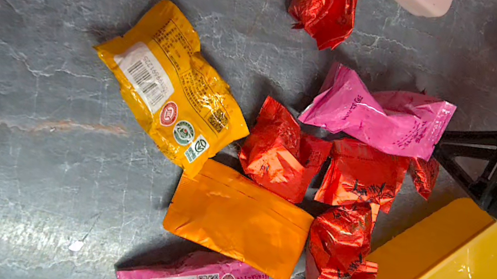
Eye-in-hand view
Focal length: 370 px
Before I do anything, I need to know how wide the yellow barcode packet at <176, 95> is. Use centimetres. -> 5.7 centimetres.
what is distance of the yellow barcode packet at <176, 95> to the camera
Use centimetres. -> 23.4 centimetres.
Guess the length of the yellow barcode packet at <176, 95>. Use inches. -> 3.7 inches.
